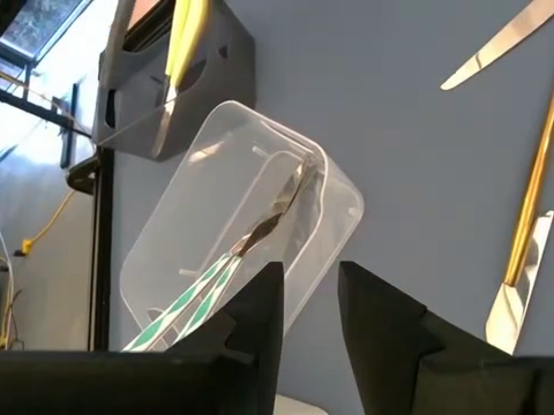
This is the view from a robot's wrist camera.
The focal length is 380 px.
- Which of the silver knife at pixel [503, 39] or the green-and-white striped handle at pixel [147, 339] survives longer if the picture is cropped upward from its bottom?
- the silver knife
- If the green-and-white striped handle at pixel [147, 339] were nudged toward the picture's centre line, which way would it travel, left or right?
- right
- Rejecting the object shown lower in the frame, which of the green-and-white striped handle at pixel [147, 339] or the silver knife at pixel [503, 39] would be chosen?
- the silver knife
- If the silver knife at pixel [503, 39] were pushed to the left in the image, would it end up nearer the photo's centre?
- yes
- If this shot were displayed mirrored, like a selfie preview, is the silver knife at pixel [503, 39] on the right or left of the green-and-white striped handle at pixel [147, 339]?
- left
